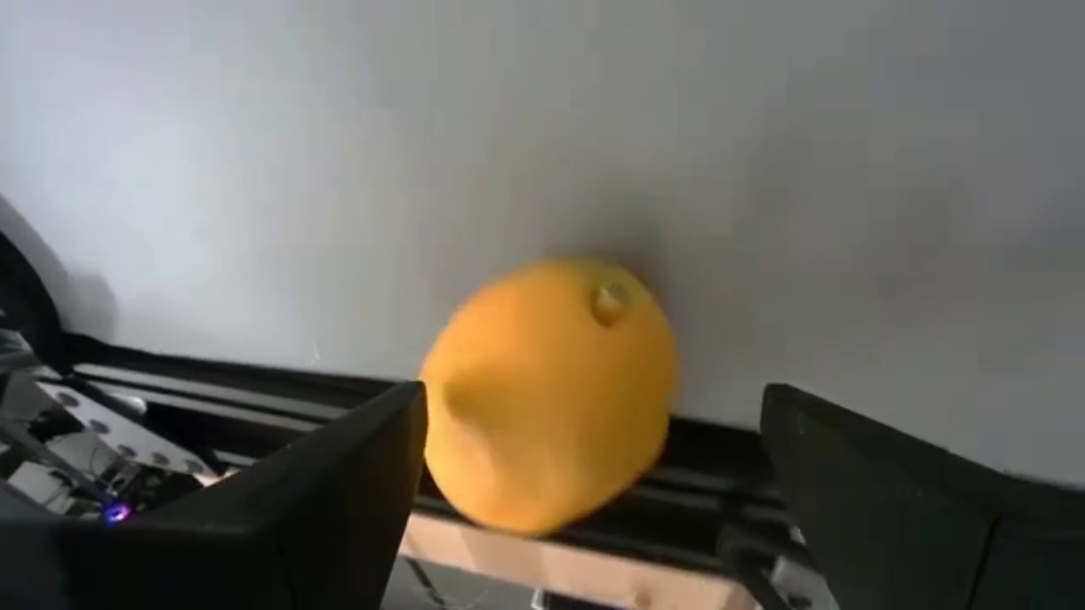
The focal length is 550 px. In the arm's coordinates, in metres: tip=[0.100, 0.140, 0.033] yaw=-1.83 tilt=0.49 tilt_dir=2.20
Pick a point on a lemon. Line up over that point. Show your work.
Lemon: at (550, 393)
Where the gripper would land: (598, 405)
Gap right in the picture ~ -0.008 m
Gap up in the picture ~ 0.004 m
Picture right, in the arm's axes = (cos(yaw), sin(yaw)) = (cos(-1.83), sin(-1.83)) = (-0.256, -0.967)
Picture up, in the arm's axes = (-sin(yaw), cos(yaw)) = (0.967, -0.256)
Move = gap right * picture right + gap up * picture up = -0.008 * (-0.256, -0.967) + 0.004 * (0.967, -0.256) = (0.006, 0.007) m
New position = tip + move = (0.100, 0.140) + (0.006, 0.007) = (0.106, 0.147) m
Length of the move = sqrt(0.006**2 + 0.007**2) = 0.009 m
Lined up to begin with (within 0.02 m)? 0.009 < 0.02, so yes
